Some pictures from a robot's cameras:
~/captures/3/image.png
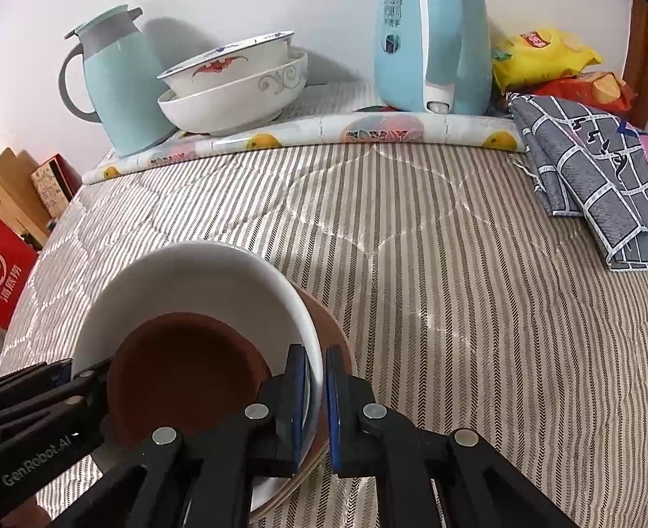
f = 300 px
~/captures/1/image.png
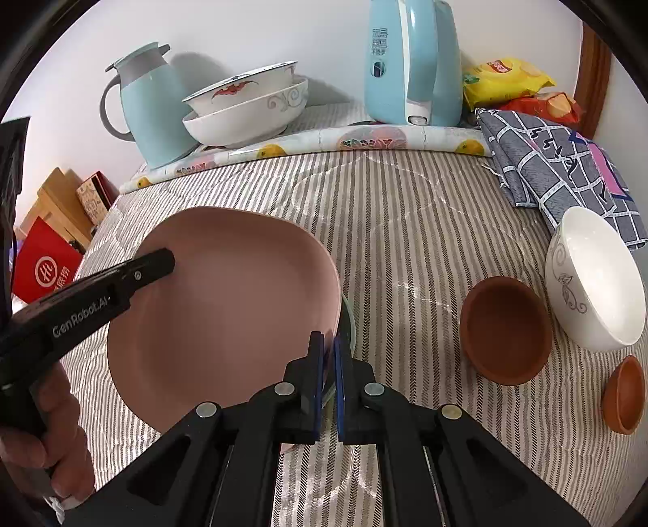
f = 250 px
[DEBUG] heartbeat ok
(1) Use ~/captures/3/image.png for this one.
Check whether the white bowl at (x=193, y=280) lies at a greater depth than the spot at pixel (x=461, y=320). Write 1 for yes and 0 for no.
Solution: 0
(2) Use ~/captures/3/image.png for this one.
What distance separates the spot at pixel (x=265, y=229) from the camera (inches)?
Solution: approx. 9.3 inches
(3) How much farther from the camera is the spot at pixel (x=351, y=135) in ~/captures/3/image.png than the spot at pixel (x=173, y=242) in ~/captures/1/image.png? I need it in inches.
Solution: 4.8 inches
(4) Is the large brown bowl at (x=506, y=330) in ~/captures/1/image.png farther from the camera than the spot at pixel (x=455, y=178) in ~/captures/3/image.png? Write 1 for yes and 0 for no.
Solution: 0
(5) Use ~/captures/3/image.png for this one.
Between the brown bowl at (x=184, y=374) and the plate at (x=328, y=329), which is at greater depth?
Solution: the plate
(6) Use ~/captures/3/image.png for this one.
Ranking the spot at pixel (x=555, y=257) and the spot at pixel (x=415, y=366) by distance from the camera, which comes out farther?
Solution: the spot at pixel (x=555, y=257)
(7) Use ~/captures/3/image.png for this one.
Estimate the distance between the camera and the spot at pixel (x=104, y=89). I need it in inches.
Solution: approx. 10.9 inches
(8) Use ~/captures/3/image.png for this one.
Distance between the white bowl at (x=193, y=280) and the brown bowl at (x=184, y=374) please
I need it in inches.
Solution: approx. 1.9 inches
